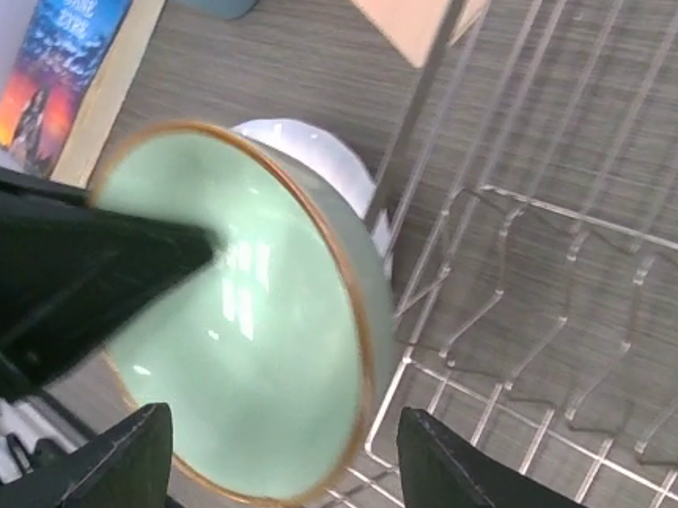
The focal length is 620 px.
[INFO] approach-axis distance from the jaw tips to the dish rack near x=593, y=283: 16 cm
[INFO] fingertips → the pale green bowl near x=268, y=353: 7 cm
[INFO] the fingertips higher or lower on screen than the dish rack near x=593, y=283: lower
